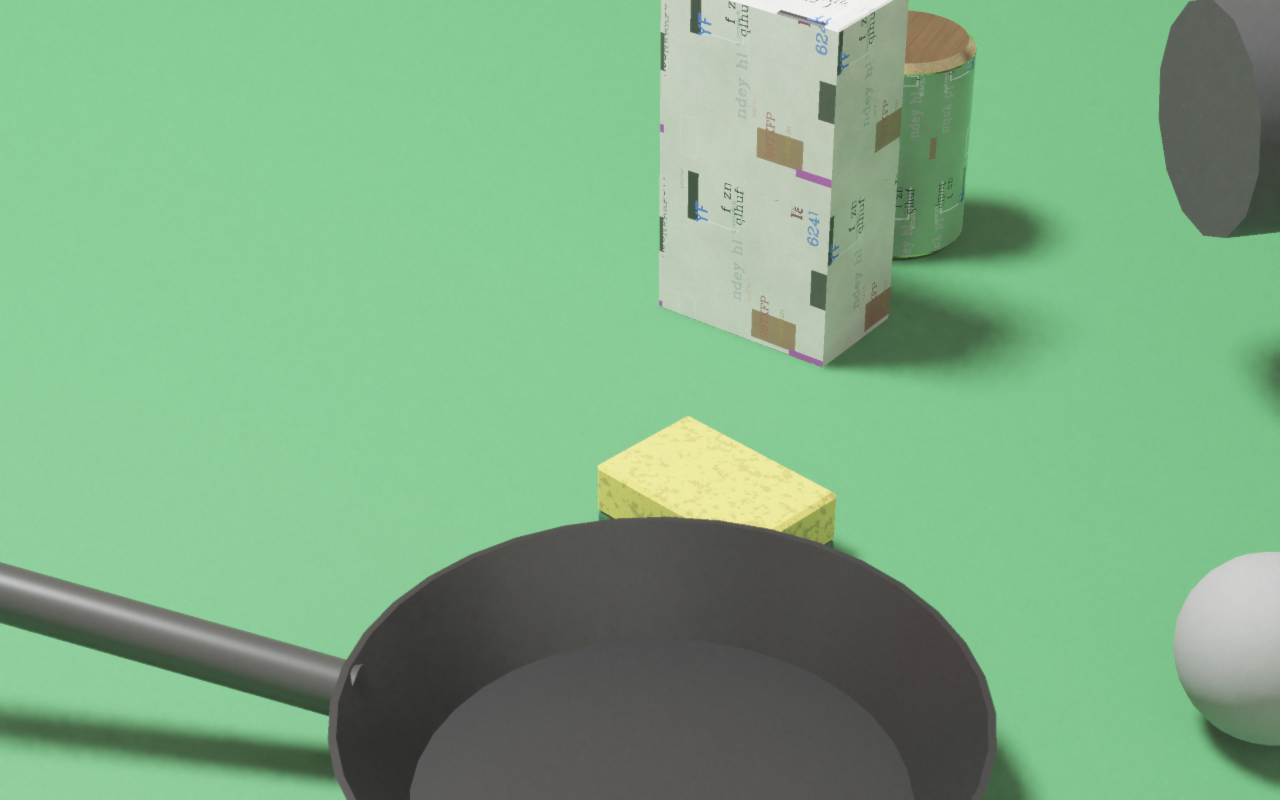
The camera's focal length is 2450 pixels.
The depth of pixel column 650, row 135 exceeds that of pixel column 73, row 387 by 0.23m.
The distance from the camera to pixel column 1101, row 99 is 1.42m.
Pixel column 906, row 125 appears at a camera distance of 1.21m.
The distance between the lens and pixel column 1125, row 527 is 1.06m.
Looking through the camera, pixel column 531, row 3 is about 1.54m away.
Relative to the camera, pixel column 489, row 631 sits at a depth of 0.96m.
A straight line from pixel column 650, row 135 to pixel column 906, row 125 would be 0.21m long.
